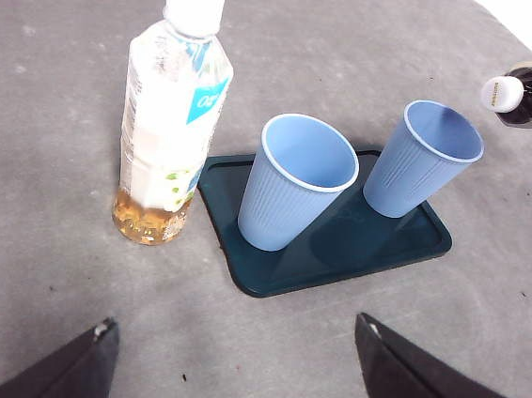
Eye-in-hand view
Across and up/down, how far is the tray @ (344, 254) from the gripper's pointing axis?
Right by 10.5 cm, down by 10.5 cm.

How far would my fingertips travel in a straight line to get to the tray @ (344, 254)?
32.1 cm.

